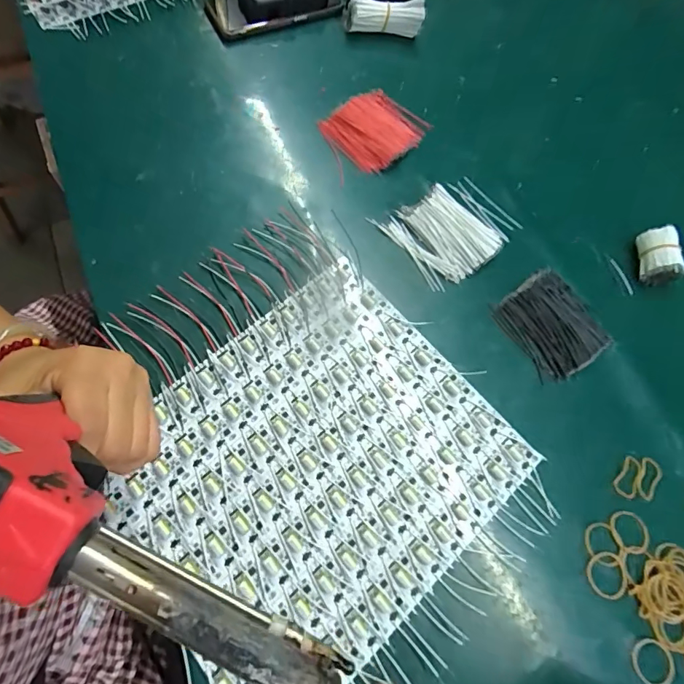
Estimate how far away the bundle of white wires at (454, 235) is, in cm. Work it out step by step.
Endpoints: (371, 220), (519, 228)
Physical size ≈ 14.8 cm
Size in pixels = √((519 − 371)² + (228 − 220)²) = 148 px
Focal length ≈ 440 px
Distance = focal length × physical size / size in pixels = 440 × 14.8 / 148 = 44.0 cm
